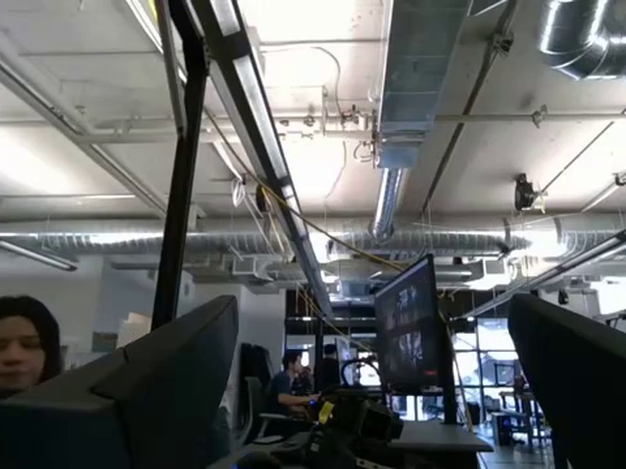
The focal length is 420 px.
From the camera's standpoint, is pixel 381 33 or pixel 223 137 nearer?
pixel 381 33

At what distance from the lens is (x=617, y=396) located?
0.068 m

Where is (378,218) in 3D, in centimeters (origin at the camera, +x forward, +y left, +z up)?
(365.9, -57.2, 14.0)

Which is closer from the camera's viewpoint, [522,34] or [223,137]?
[522,34]

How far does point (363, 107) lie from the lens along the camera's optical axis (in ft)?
8.660

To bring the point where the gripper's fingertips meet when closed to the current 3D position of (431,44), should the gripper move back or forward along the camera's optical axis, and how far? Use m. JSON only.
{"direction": "forward", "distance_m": 1.621}

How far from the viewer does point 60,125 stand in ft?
8.964

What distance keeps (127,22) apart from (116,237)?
2.467m

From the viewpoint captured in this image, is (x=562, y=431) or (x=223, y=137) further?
(x=223, y=137)

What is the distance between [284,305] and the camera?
5.200 meters

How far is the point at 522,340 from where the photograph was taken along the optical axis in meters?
0.098

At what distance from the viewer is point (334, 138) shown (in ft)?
9.491

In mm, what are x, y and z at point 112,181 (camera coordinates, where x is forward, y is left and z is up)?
(3730, 1705, 451)

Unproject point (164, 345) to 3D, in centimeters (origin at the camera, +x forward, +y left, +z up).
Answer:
(7.8, 2.7, -2.0)

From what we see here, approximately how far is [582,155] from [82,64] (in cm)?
334.1

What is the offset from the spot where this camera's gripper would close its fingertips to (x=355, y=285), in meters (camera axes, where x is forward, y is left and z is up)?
(4.997, -0.498, -0.601)

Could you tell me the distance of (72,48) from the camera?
2.349 m

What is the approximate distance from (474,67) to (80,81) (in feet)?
7.492

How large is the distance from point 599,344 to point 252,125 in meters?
1.852

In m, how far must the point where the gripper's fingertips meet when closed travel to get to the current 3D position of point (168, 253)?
0.776

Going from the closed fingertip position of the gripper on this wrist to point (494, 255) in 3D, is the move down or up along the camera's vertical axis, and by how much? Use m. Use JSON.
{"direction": "down", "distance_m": 0.196}

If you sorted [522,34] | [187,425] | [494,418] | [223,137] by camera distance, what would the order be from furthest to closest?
1. [494,418]
2. [223,137]
3. [522,34]
4. [187,425]

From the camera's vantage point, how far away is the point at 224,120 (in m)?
2.758

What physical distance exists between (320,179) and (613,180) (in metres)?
2.369

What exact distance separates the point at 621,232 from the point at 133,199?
427.2cm

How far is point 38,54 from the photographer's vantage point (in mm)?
2408

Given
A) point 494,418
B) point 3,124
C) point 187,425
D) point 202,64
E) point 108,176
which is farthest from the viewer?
point 494,418
